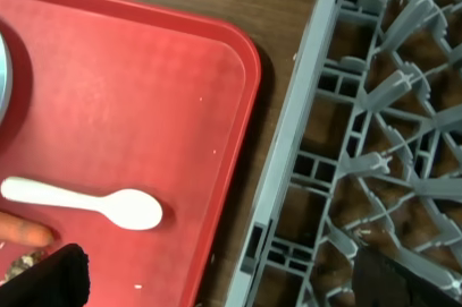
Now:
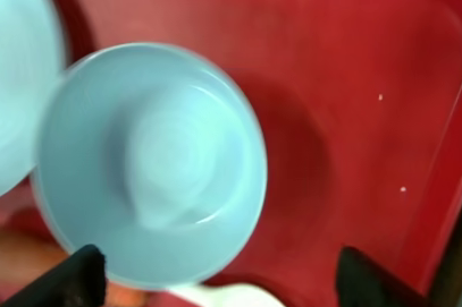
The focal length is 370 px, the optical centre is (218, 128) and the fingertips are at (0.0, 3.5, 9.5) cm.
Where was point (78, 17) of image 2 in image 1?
[22, 53]
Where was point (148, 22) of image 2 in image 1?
[67, 55]
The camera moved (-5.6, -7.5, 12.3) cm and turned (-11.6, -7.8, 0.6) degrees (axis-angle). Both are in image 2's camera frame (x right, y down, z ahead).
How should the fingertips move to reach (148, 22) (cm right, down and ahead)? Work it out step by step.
Same point in image 1: (67, 55)
Lens distortion: small
Without the rotation = (67, 55) rotated by (11.6, 7.8, -0.6) degrees = (115, -20)
Shift in y = -20 - 22 = -42 px
Pixels from centre = -20 - 128 = -148 px
Depth = (focal length * move down - pixels from centre * move ahead) / shift = (370 * (-7.5) - (-148) * 12.3) / (-42) = (-2775 - (-1820.4)) / (-42) = -954.6 / (-42) = 22.7 cm
Right of the camera = (x - centre x) * depth / focal length = (148 - 218) * 22.7 / 370 = -4.3 cm
Down from the camera = (y - centre y) * depth / focal length = (22 - 128) * 22.7 / 370 = -6.5 cm
Offset = (right, down, depth) - fingertips = (-4.3, -6.5, 22.7) - (0.0, 3.5, 9.5) = (-4.3, -10.0, 13.2) cm
If I closed now, would that point be between the fingertips? no
